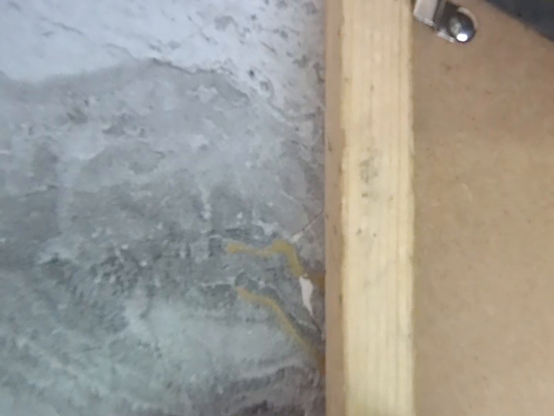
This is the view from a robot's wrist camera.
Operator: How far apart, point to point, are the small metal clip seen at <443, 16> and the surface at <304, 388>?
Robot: 8.3 centimeters
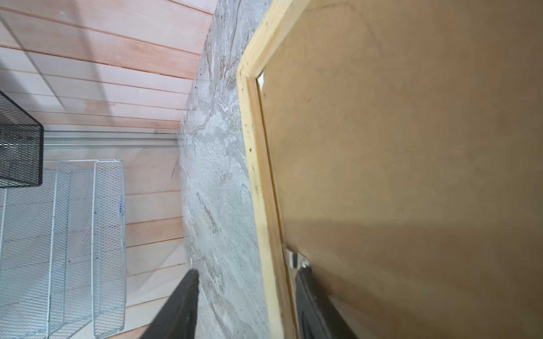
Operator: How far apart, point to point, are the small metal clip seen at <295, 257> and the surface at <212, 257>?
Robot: 21.3 centimeters
